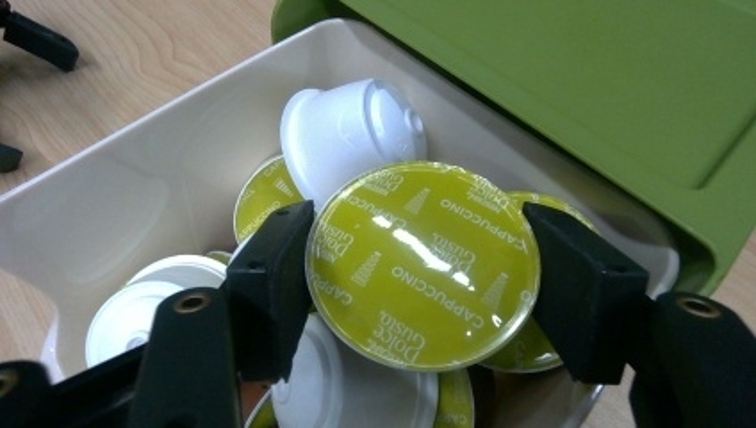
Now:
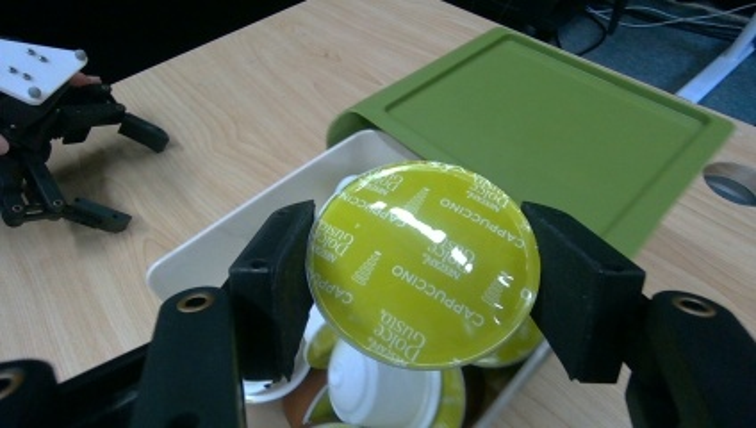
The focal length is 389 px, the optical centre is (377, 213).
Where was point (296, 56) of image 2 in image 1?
out of view
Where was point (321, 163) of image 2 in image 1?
[264, 66]
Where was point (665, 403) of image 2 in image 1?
on the gripper
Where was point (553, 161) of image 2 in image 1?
[615, 68]
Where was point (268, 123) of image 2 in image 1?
[213, 41]
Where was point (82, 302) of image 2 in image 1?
out of view
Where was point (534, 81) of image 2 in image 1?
out of view
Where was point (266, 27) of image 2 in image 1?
out of view
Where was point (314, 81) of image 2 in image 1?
out of view
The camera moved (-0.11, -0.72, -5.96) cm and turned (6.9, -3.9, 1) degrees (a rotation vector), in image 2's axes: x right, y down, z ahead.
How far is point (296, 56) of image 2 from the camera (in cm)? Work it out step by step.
In image 1: out of view, so can't triangulate
Depth ~ 47.3 cm
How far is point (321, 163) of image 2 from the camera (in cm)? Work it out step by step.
In image 1: (264, 66)
Lens distortion: small
Corrected for the turn = (264, 66) rotated by (-6.9, 3.9, -1) degrees = (294, 121)
Shift in y = 121 - 163 = -42 px
Pixels from centre = 121 - 213 = -92 px
Depth = (focal length * move down - pixels from centre * move ahead) / shift = (389 * (-0.72) - (-92) * (-5.96)) / (-42) = (-280.08 - 548.32) / (-42) = -828.4 / (-42) = 19.7 cm
